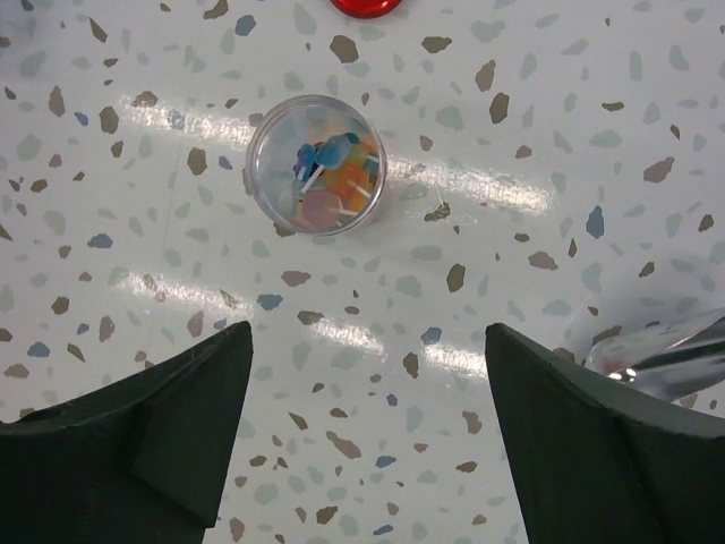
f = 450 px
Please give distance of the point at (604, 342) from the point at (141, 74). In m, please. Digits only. 0.377
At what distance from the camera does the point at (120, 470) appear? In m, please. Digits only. 0.072
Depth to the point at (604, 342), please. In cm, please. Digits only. 30.8
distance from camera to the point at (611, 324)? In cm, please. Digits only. 31.5
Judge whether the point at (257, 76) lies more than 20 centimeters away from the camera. yes
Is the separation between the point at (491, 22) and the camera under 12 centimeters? no
